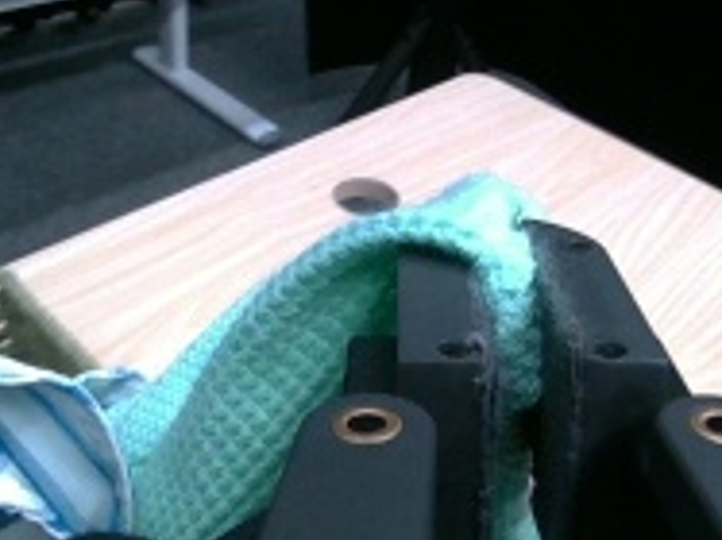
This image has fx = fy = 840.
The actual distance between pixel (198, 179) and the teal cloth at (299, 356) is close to 170.5 cm.
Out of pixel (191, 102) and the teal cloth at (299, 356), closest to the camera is the teal cloth at (299, 356).
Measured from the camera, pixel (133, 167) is 178.5 cm away.
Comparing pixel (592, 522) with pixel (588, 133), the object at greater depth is pixel (588, 133).
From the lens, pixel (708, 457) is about 6.6 cm away.
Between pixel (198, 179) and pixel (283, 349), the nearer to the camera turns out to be pixel (283, 349).
